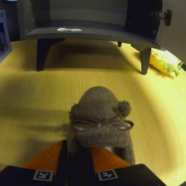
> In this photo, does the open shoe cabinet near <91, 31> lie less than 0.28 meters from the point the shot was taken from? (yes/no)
Yes
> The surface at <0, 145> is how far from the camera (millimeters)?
130 millimeters
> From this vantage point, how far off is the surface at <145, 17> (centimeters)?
26.9 centimeters
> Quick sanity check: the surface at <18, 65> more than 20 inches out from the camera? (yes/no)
No
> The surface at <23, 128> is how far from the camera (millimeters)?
165 millimeters
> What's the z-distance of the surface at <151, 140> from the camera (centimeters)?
18.1 centimeters
